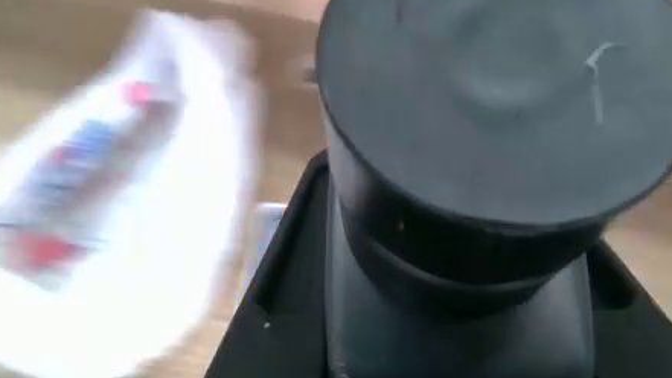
What depth does the camera see the spot located at column 92, row 233 at (centimetres)? Roughly is fine. Reply in plain English. Answer: It's about 46 centimeters away.
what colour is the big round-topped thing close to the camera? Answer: It's black or very dark grey.
Which is farther out, the surface at column 70, row 70 or the surface at column 113, row 339? Reply in plain English. Answer: The surface at column 70, row 70.
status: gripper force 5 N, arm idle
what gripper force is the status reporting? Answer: The status reports a gripper force of 5 N.
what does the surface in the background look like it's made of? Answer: It looks like wood, though it's blurry.
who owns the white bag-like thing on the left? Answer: Can't tell from a photo.
